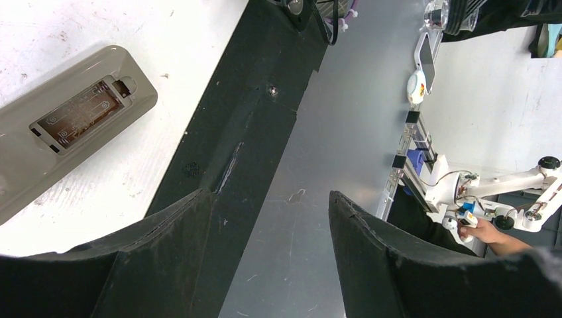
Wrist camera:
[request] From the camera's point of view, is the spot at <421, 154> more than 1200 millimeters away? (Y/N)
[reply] N
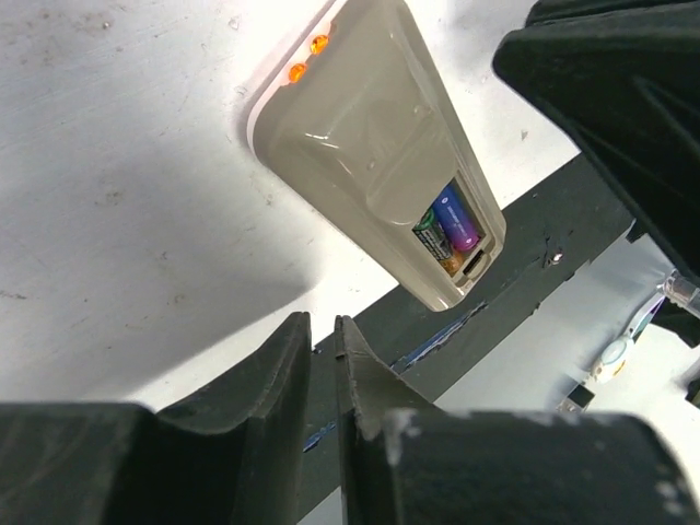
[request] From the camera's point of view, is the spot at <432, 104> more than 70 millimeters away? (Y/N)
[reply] Y
